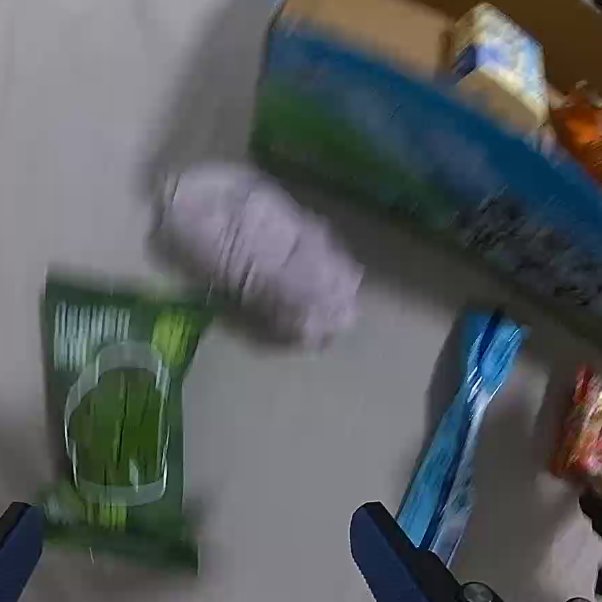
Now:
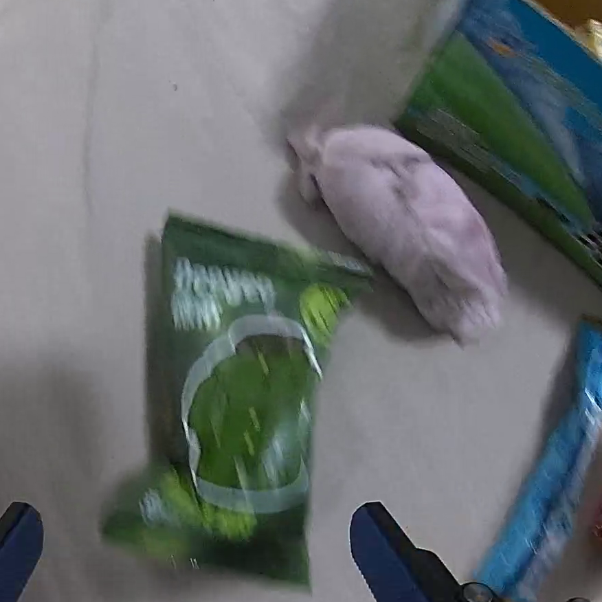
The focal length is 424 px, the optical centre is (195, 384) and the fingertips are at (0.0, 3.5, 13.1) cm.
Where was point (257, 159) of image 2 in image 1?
[129, 206]
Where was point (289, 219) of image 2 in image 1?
[156, 255]
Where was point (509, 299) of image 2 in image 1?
[373, 300]
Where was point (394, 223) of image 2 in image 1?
[234, 255]
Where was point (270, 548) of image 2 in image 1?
[146, 534]
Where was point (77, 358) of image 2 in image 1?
out of view
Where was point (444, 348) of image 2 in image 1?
[299, 353]
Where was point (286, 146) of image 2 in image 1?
[154, 190]
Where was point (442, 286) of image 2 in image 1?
[278, 303]
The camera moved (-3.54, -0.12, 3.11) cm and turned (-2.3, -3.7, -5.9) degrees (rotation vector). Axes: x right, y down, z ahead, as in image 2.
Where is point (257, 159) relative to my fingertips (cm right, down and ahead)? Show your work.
In image 1: (129, 206)
Lens distortion: too large to triangulate
Depth by eye ≈ 15.1 cm
Right of the camera ≈ 2.5 cm
Down from the camera ≈ -9.0 cm
From the fingertips = (right, down, depth) - fingertips = (2.5, -9.0, 15.1) - (0.0, 3.5, 13.1) = (2.5, -12.5, 2.0) cm
Would closing now pinch that exact spot? no
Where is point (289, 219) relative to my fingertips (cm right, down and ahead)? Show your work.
In image 1: (156, 255)
Lens distortion: too large to triangulate
Depth by eye ≈ 15.2 cm
Right of the camera ≈ 3.6 cm
Down from the camera ≈ -6.4 cm
From the fingertips = (right, down, depth) - fingertips = (3.6, -6.4, 15.2) - (0.0, 3.5, 13.1) = (3.6, -9.9, 2.1) cm
Would closing now pinch that exact spot? no
